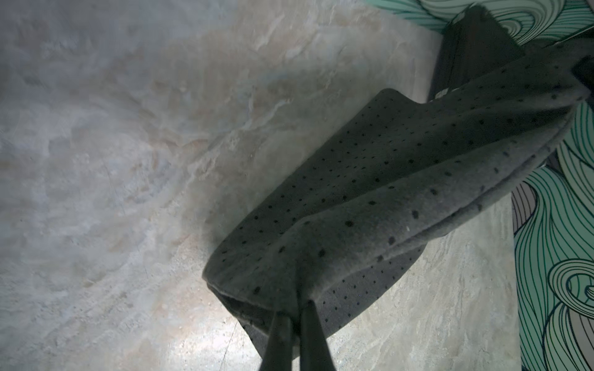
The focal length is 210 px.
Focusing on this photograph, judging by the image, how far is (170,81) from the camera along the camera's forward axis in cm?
25.9

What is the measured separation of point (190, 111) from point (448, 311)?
1.805ft

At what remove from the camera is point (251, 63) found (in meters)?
0.29

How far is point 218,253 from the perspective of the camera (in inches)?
10.08

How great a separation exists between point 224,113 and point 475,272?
1.846 feet

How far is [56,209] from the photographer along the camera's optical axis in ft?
0.71

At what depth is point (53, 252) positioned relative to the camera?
21.4cm

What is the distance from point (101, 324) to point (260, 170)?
237 millimetres

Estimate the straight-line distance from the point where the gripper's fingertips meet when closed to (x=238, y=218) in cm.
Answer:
19.8

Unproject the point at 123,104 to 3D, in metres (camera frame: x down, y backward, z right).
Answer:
(-0.089, -0.240, -0.197)

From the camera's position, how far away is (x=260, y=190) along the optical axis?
29.1 cm

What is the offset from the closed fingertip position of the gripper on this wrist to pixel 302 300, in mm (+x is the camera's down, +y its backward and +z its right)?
(-4, 5, 4)

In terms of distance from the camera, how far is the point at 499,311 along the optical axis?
17.90 inches

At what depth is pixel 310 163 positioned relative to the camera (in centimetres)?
31.3

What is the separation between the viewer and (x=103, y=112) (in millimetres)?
233

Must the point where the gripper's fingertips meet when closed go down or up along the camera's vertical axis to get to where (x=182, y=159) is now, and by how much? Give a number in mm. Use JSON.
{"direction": "up", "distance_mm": 83}

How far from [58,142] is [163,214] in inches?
4.86

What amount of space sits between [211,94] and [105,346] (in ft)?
0.97

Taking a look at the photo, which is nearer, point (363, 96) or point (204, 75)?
point (204, 75)

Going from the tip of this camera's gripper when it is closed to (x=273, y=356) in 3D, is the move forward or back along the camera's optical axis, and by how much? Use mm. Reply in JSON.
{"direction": "back", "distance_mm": 33}

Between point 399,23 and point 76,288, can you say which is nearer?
point 76,288

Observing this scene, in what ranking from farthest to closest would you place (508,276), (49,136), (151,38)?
(508,276) → (151,38) → (49,136)

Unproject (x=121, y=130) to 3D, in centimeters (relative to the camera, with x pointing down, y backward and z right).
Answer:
(-6.0, -23.8, -19.8)

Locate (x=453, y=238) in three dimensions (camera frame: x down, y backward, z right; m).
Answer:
(0.098, -0.417, 0.321)

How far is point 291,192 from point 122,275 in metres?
0.21

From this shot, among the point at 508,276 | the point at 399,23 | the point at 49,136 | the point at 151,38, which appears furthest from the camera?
the point at 508,276

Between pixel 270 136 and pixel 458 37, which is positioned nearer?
pixel 270 136
